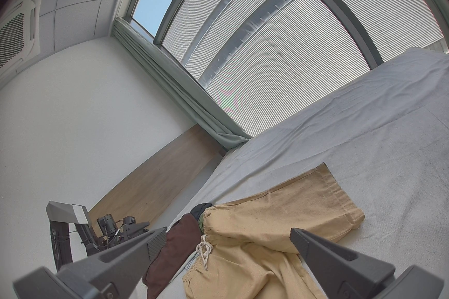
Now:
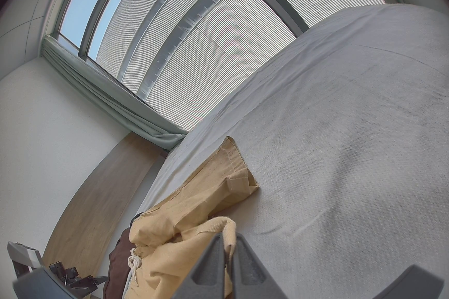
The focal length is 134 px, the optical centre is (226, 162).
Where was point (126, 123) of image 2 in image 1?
[194, 116]
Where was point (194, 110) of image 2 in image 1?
[261, 117]
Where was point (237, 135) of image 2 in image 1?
[329, 162]
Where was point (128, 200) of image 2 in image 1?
[183, 186]
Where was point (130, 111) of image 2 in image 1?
[199, 106]
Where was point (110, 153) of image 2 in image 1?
[174, 140]
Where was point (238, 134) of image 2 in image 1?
[330, 161]
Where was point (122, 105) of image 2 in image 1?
[193, 99]
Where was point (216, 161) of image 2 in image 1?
[311, 180]
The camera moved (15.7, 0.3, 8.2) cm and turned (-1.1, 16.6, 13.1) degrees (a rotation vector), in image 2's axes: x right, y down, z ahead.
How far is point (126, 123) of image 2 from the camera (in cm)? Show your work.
Match in image 1: (194, 116)
Lens distortion: too large to triangulate
Depth ≈ 106.3 cm
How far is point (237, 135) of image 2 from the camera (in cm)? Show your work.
Match in image 1: (329, 162)
Lens distortion: too large to triangulate
Depth ≈ 32.2 cm
